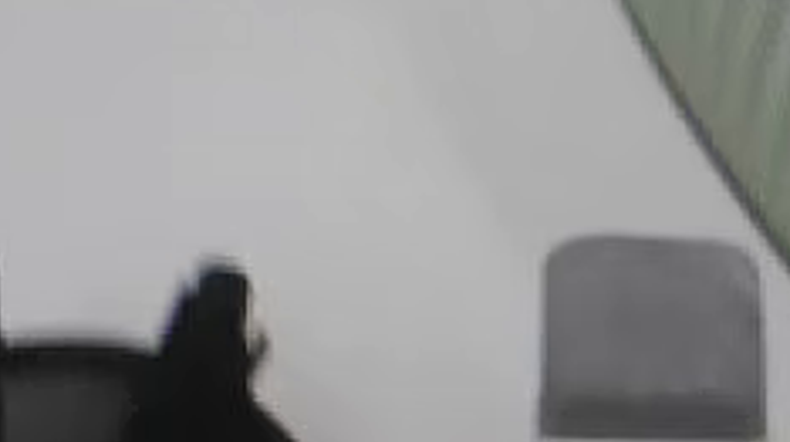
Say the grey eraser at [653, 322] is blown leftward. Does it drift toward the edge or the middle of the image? the middle
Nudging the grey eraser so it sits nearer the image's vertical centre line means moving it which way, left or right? left
